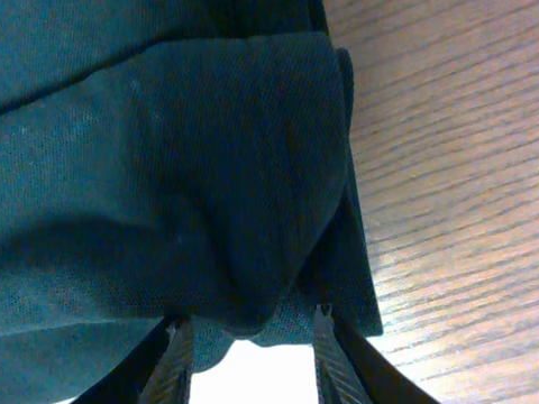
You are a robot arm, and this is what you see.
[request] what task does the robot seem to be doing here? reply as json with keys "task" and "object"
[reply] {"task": "handling or folding cloth", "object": "dark teal fabric"}
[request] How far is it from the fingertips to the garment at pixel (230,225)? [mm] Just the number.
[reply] 29
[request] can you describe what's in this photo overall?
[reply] a dark teal, ribbed-looking piece of fabric lies folded on a light wood-grain surface. two black gripper fingers reach in from the bottom edge, close to the cloth. there's a bright white patch between the fingers.
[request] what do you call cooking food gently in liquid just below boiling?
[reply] simmering
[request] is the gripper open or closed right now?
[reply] open, fingers apart
